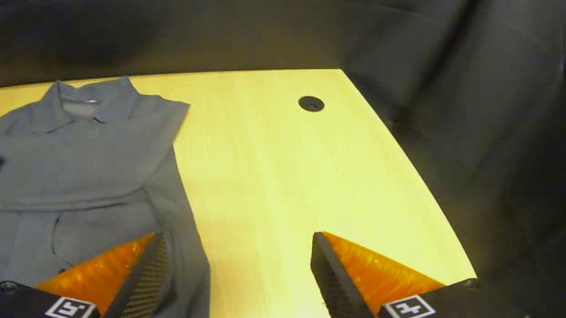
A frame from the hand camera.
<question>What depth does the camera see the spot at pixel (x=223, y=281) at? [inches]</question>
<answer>~12.2 in.</answer>
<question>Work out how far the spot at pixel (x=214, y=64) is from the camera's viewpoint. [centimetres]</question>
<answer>~58.4 cm.</answer>
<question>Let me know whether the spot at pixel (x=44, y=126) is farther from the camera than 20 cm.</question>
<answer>Yes.</answer>
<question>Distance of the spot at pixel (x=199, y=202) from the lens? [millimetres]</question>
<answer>~384 mm.</answer>
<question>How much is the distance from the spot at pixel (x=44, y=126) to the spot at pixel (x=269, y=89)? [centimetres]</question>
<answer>~47.2 cm.</answer>
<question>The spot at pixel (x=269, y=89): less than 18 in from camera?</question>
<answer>No.</answer>
